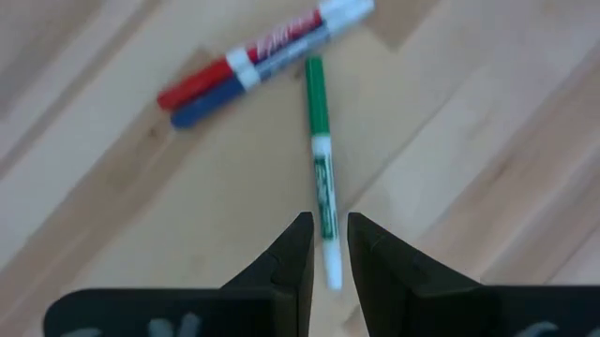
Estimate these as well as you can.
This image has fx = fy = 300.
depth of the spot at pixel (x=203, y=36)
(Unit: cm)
18.2 centimetres.
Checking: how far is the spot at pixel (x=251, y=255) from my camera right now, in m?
0.185 metres.
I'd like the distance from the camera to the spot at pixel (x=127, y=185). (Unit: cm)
18.4 centimetres.
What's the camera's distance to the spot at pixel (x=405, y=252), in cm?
7.4 centimetres.
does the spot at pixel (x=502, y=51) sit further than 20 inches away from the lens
No.
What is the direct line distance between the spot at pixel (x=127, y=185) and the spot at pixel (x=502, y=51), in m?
0.241 metres.
